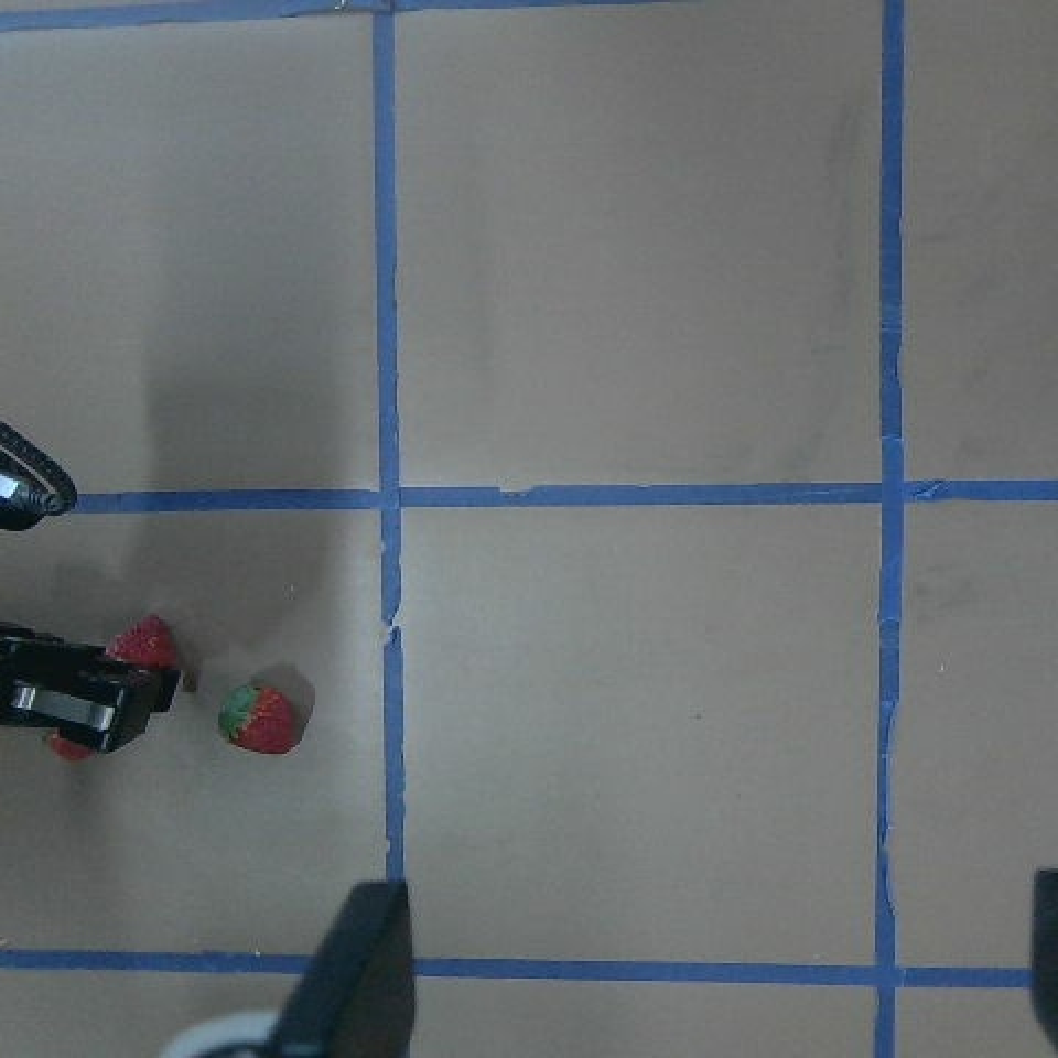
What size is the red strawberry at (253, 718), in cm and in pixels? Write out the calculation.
Real span ~ 3.5 cm
Endpoints: (219, 718), (296, 718)
Apparent span = 296 - 219 = 77 px
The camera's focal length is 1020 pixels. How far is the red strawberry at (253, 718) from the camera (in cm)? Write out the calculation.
Distance from the camera = focal length * real span / apparent span = 1020 * 3.5 / 77 = 46.4 cm
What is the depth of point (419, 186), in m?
0.49
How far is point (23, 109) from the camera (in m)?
0.50
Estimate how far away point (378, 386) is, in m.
0.50
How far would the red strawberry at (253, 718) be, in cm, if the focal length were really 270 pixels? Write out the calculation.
Distance from the camera = focal length * real span / apparent span = 270 * 3.5 / 77 = 12.3 cm
